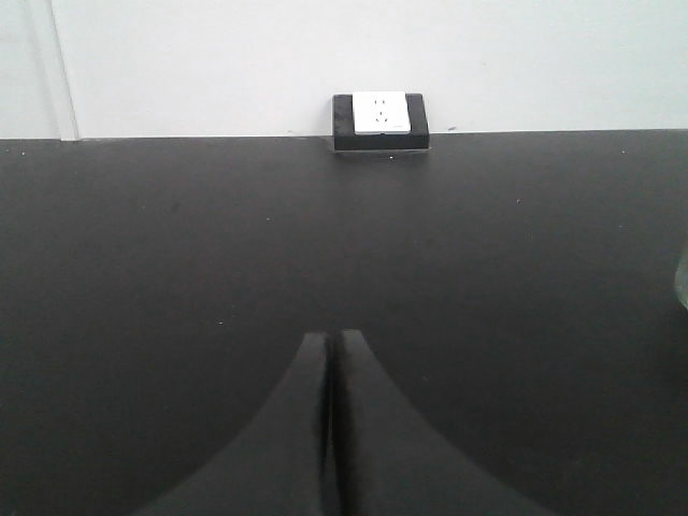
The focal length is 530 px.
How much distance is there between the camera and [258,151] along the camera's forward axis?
0.809 m

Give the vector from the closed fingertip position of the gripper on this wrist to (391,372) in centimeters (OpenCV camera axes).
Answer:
(4.0, 6.1, 23.1)

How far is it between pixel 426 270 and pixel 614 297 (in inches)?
5.96

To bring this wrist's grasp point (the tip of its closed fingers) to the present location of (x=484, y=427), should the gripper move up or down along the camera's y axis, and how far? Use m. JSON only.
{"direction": "down", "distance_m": 0.081}

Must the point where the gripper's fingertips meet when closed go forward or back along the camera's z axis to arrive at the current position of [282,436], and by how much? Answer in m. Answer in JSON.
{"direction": "back", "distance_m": 0.045}

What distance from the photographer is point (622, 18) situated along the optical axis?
81.6 centimetres

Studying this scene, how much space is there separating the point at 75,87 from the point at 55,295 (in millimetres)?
527

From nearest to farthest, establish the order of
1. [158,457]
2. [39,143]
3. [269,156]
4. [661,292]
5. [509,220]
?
1. [158,457]
2. [661,292]
3. [509,220]
4. [269,156]
5. [39,143]

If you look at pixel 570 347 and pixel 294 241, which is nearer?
pixel 570 347

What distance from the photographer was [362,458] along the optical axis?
0.231 ft

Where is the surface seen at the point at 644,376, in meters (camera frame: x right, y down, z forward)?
(0.203, 0.092, 0.348)

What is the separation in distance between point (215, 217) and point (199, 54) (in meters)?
0.361

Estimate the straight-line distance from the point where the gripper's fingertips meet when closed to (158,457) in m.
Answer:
0.210

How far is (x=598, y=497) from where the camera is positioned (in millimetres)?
266

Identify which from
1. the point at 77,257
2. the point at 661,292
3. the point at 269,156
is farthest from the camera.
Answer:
the point at 269,156

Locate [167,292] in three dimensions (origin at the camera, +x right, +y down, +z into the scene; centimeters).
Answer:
(-13.6, 4.8, 44.2)

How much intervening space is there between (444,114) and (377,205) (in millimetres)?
341

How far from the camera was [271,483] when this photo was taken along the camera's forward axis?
64mm

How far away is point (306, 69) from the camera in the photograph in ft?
2.758

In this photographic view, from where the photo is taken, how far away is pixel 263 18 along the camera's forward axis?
0.804 m

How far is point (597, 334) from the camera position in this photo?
1.279 feet

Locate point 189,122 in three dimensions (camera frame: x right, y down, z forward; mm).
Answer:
(-232, -185, 874)

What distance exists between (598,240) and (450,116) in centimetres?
41.1

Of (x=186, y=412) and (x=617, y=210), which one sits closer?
(x=186, y=412)

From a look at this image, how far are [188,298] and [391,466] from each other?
1.275 ft

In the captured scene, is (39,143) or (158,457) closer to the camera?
(158,457)

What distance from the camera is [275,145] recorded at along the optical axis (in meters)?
0.833
